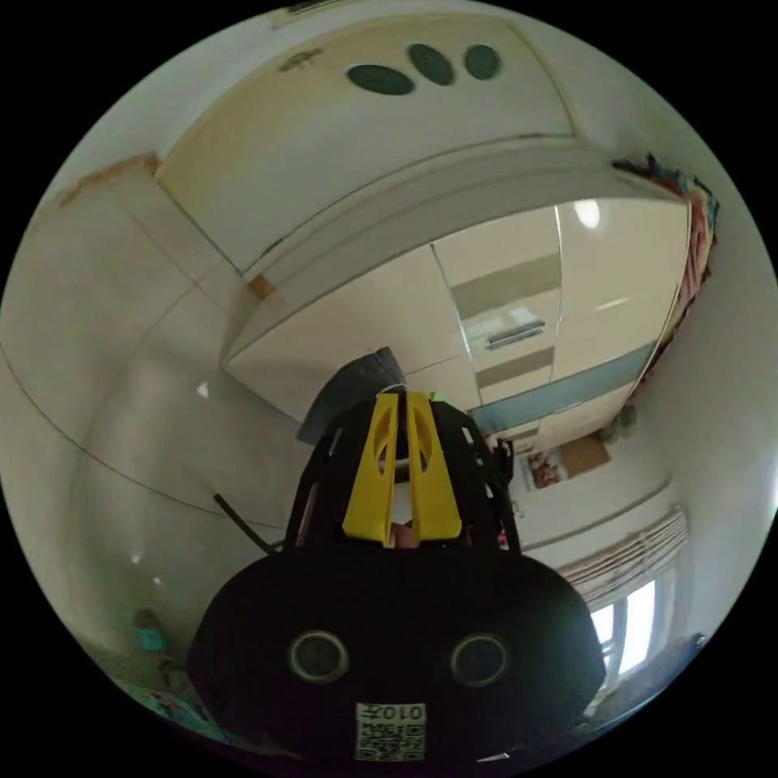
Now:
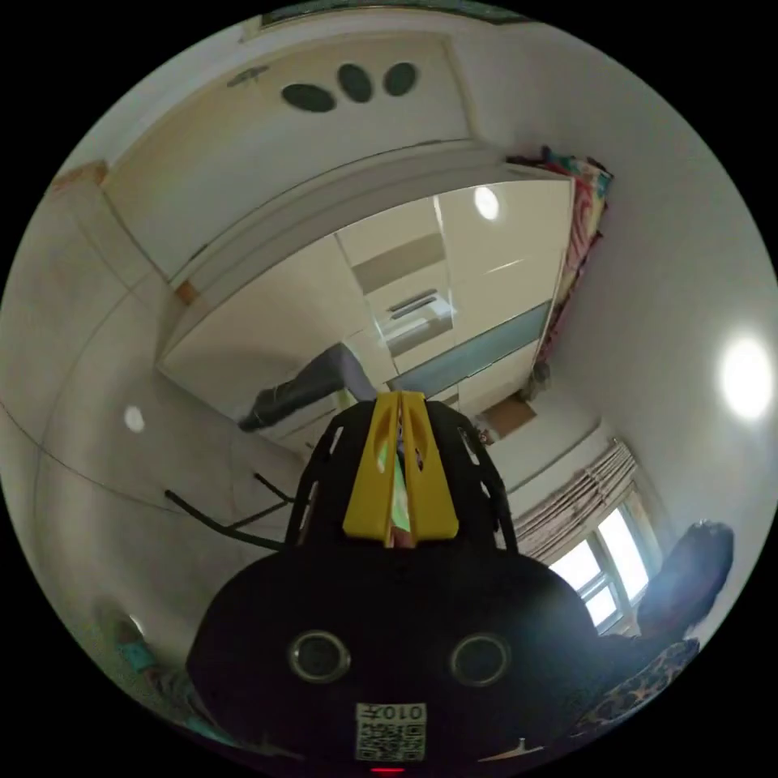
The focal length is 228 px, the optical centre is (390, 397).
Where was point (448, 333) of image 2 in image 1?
[546, 368]
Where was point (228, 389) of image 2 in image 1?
[298, 396]
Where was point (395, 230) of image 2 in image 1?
[510, 247]
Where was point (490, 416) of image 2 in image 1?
[564, 452]
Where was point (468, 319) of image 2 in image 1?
[568, 355]
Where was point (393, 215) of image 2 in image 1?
[509, 228]
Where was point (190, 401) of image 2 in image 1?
[256, 399]
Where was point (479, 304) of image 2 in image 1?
[584, 340]
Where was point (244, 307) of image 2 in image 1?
[322, 318]
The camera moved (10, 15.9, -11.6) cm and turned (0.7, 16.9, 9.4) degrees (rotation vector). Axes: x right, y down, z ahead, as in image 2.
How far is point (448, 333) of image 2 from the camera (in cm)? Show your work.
Same point in image 1: (546, 368)
Lens distortion: too large to triangulate
Estimated depth ≈ 143.3 cm
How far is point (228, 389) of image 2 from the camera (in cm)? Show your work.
Same point in image 1: (298, 396)
Lens distortion: too large to triangulate
Estimated depth ≈ 107.1 cm
